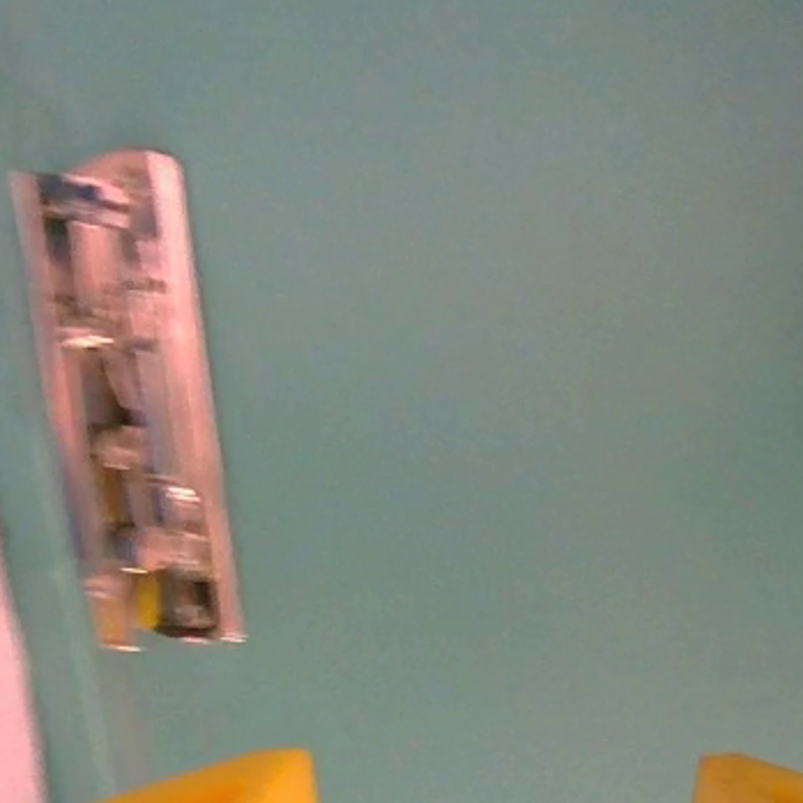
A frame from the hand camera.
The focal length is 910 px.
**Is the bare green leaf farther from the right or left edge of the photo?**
left

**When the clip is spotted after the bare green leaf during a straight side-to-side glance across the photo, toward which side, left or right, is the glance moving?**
left

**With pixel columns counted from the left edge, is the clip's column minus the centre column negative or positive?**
negative

